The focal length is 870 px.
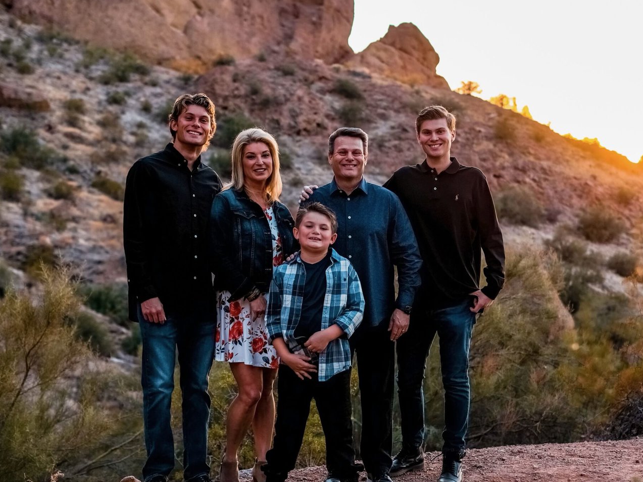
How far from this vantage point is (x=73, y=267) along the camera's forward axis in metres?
18.2

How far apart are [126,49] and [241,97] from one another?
767 centimetres

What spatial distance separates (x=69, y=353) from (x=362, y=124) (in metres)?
23.1

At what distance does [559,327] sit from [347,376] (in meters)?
9.87

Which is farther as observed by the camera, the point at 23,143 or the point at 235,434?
the point at 23,143

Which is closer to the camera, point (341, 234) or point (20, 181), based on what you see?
point (341, 234)

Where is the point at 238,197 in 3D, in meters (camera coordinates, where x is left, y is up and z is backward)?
(0.50, 0.26, -5.18)

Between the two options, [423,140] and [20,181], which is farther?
[20,181]

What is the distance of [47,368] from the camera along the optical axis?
9.06 metres

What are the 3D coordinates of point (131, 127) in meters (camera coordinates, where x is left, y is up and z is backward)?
(6.08, 3.62, -27.83)

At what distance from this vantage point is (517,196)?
27.1 meters

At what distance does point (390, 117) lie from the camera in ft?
107

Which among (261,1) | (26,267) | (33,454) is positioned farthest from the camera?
(261,1)

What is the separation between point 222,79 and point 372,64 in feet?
53.4

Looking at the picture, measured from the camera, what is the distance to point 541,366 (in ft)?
38.6

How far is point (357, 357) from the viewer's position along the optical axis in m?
5.26

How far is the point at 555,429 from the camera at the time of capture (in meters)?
9.82

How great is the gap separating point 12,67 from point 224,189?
25529mm

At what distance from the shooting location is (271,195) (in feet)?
17.3

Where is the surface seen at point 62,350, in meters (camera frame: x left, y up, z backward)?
(2.71, -1.15, -9.16)

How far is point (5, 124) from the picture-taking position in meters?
24.5

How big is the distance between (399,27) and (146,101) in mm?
24218

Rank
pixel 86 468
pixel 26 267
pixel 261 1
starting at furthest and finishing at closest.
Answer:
pixel 261 1 > pixel 26 267 > pixel 86 468
